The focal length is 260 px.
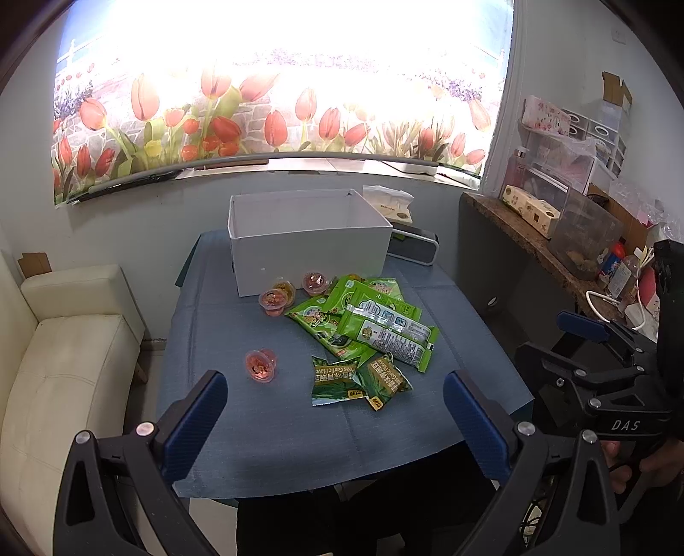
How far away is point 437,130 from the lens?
0.685 meters

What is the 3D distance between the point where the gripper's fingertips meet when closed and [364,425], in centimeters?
22.0

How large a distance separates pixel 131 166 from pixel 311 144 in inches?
20.04

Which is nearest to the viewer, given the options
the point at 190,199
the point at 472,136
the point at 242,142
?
the point at 242,142

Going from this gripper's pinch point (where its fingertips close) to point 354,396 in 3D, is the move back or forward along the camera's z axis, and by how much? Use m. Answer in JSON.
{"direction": "forward", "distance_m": 0.195}

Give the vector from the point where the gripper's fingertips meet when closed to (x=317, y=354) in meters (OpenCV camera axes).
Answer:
(-0.029, 0.053, 0.252)

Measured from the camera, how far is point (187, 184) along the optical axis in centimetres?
61.3

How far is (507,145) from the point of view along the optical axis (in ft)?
2.318

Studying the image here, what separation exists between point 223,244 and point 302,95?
1.421 feet

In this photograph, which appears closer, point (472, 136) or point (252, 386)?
point (252, 386)

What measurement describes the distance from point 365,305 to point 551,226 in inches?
26.65

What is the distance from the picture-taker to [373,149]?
2.259 feet

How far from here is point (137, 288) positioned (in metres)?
0.770

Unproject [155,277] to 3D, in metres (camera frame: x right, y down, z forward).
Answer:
(-0.641, -0.065, 0.766)

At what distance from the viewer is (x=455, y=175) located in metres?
0.863

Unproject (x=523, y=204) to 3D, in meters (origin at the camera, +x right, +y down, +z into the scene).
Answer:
(0.641, -0.315, 0.701)

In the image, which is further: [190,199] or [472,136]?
[472,136]

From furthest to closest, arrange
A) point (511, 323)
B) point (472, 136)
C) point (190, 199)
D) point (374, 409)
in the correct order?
point (511, 323)
point (472, 136)
point (190, 199)
point (374, 409)

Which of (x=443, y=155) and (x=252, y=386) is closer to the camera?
(x=252, y=386)

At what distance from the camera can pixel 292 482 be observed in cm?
24.0

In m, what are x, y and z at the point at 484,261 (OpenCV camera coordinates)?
(0.695, -0.159, 1.094)

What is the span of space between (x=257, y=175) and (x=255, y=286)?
1.283ft

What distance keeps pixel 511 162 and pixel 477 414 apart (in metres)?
1.065

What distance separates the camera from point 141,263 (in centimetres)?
71.4

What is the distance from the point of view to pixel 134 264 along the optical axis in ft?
2.321

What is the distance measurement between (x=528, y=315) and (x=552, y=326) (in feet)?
0.592

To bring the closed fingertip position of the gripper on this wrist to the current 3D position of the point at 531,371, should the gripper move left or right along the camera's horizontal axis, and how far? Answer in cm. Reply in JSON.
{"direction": "right", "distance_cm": 11.7}
